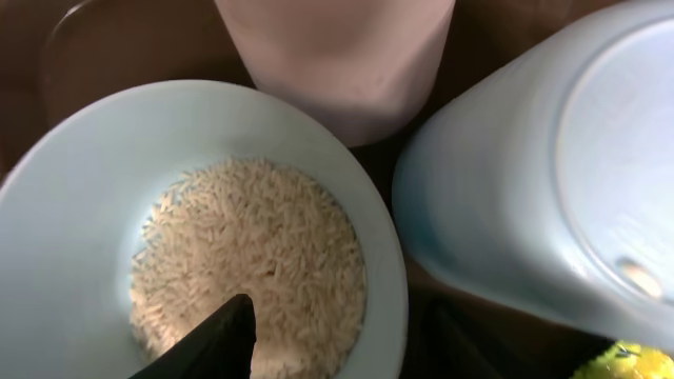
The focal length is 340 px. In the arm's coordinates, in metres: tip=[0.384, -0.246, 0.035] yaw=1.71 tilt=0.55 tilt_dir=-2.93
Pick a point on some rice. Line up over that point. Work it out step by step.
Rice: pixel (249, 233)
Going straight down, the gripper lands at: (338, 296)
Offset right in the image: about -0.033 m
Offset up in the image: about 0.020 m
Image right, in the arm's axes = (cos(yaw), sin(yaw)) = (cos(1.71), sin(1.71)) = (-0.139, 0.990)
Image up, in the arm's axes = (-sin(yaw), cos(yaw)) = (-0.990, -0.139)
Move = offset right * image right + offset up * image up = -0.033 * (-0.139, 0.990) + 0.020 * (-0.990, -0.139) = (-0.015, -0.035) m
Goal = tip + move = (0.384, -0.246) + (-0.015, -0.035) = (0.369, -0.281) m
Length of the move = sqrt((-0.015)^2 + (-0.035)^2) = 0.038 m
Lined up before the move (within 0.02 m)? 0.038 >= 0.02, so no
